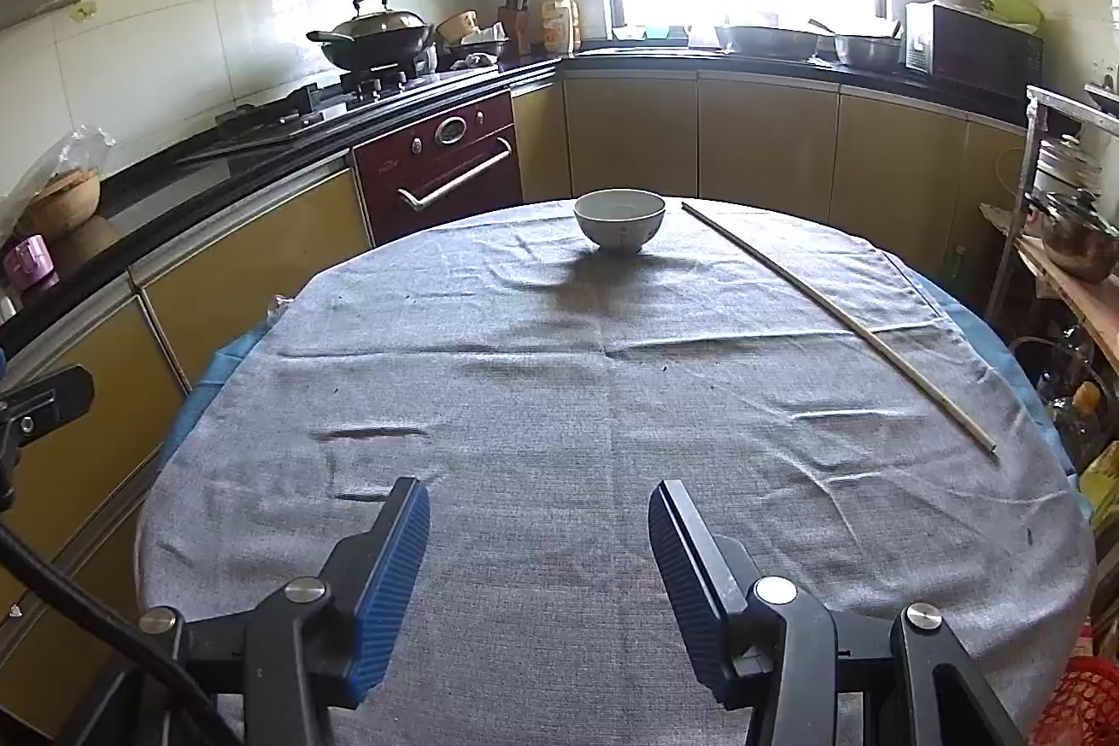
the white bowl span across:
9.8 centimetres
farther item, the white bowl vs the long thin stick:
The white bowl
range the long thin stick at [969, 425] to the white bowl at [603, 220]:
44.7 centimetres
